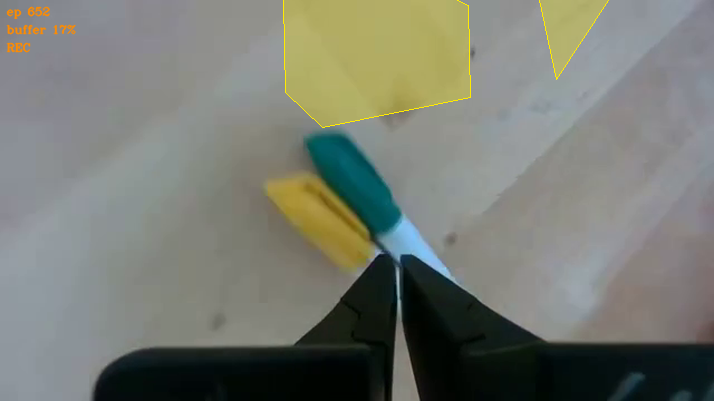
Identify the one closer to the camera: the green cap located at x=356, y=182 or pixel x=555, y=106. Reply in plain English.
The green cap located at x=356, y=182.

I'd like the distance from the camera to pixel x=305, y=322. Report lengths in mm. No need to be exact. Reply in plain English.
Around 125 millimetres.

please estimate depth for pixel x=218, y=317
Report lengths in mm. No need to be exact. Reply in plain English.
Pixel x=218, y=317 sits about 117 millimetres away.

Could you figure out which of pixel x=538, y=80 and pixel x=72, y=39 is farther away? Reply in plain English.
Pixel x=538, y=80, it's more distant.

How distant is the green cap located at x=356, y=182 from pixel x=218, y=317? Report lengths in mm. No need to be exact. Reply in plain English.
The distance is about 63 millimetres.

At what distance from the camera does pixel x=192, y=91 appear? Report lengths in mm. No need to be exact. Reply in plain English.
Looks like 105 millimetres.

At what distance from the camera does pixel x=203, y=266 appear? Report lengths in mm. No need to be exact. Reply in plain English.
The camera is 113 millimetres from pixel x=203, y=266.

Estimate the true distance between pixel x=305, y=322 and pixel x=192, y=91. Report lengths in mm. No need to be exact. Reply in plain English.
About 83 millimetres.

